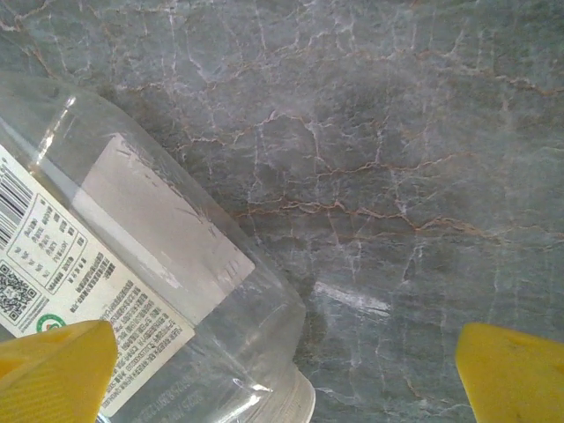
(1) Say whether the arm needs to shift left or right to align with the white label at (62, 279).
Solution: left
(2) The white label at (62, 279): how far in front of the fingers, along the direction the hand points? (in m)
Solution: approximately 0.025 meters
